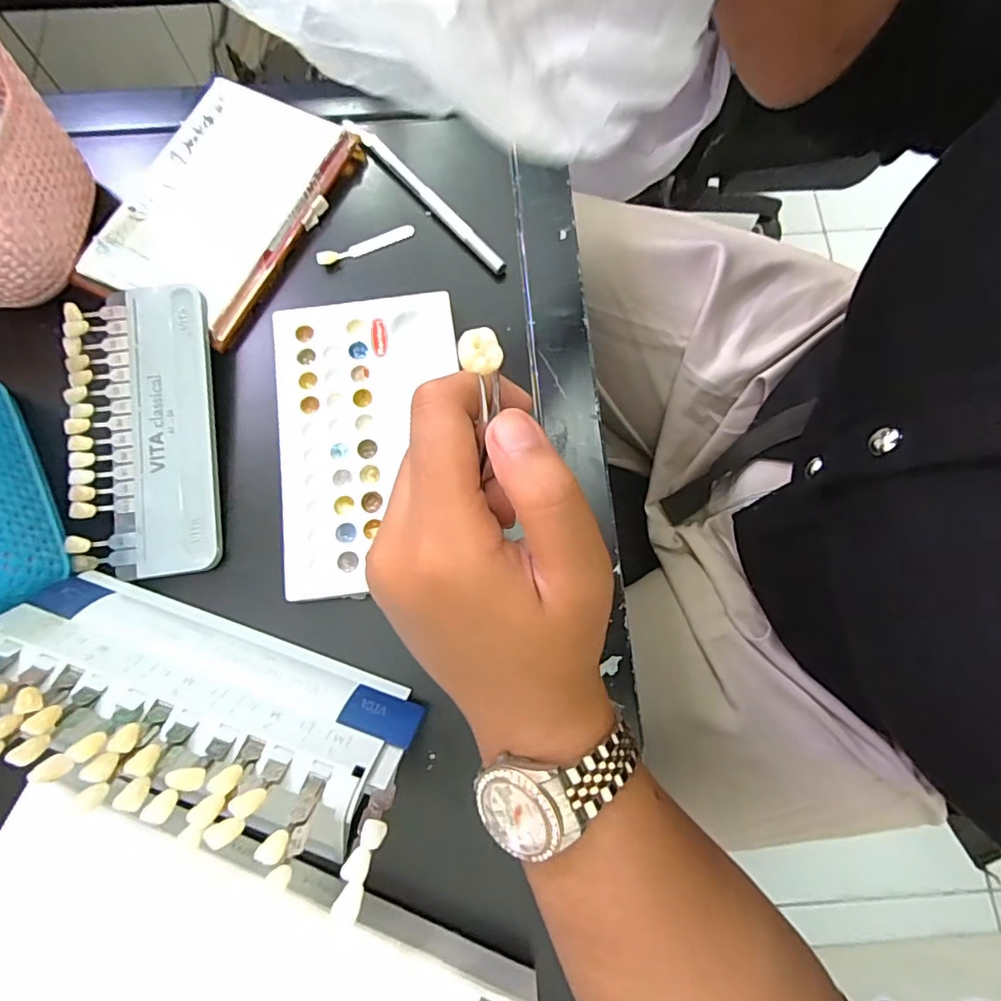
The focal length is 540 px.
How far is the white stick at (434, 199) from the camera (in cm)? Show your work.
Edges: (347, 119), (505, 274)
Real span ≈ 12.7 cm
Span in the image = √((505 − 347)² + (274 − 119)²) = 221 px
Depth = focal length × real span ÷ span in the image = 540 × 12.7 ÷ 221 = 31.0 cm
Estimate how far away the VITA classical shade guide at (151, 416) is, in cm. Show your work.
Edges: (131, 289), (146, 580)
Real span ≈ 14.2 cm
Span in the image = √((146 − 131)² + (580 − 289)²) = 291 px
Depth = focal length × real span ÷ span in the image = 540 × 14.2 ÷ 291 = 26.4 cm
